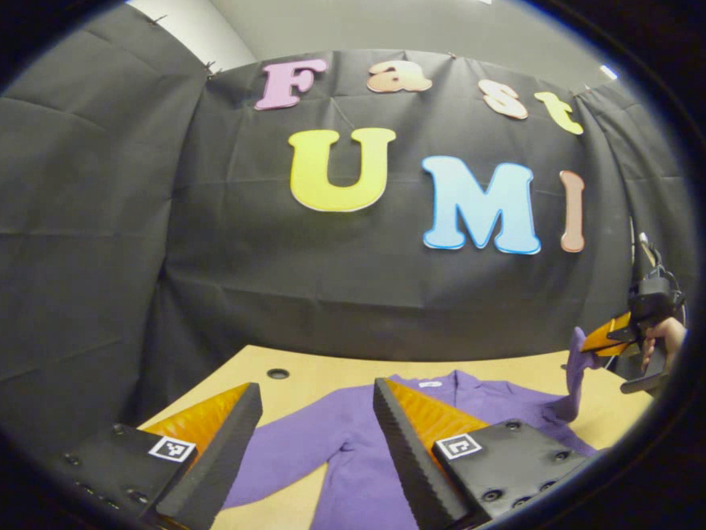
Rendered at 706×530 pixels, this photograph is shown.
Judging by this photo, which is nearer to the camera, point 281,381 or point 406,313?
point 281,381

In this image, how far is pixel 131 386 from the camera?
1.826 ft

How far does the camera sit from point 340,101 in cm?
66.6

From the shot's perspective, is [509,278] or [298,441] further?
[509,278]

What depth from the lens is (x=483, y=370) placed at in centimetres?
56.8

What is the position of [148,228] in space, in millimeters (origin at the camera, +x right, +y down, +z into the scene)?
(-717, -152, 689)

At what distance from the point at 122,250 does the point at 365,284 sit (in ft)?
2.611

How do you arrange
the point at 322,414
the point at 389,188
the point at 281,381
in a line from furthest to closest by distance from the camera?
the point at 389,188
the point at 281,381
the point at 322,414

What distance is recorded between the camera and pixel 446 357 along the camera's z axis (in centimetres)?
70.4

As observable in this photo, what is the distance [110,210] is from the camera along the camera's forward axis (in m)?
0.507

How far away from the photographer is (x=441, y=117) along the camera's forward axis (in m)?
0.642

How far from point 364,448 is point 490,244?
0.649m

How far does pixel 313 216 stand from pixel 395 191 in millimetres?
238

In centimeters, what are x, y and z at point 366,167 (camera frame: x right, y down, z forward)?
(4.5, -30.5, 66.7)

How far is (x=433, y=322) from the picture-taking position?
27.44 inches

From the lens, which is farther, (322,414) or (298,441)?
(322,414)

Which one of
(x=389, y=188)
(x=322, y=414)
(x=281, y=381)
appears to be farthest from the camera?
(x=389, y=188)

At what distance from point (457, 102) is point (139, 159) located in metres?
1.105

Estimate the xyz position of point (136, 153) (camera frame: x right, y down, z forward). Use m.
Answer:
(-0.717, -0.449, 0.559)

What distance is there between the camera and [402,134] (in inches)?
25.81

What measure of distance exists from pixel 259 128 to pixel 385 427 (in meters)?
0.897

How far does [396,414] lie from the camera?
96 mm

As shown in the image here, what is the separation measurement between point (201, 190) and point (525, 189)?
1.046 metres
